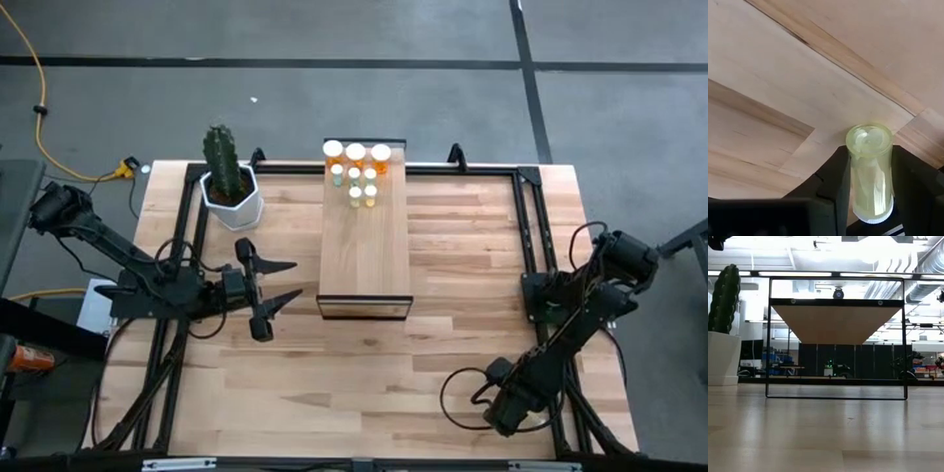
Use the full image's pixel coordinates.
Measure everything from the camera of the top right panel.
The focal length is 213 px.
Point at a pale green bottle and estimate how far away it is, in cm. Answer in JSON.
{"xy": [868, 171], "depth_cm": 10.2}
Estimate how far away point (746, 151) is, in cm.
11.5
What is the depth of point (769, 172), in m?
0.129
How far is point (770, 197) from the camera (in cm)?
14.8
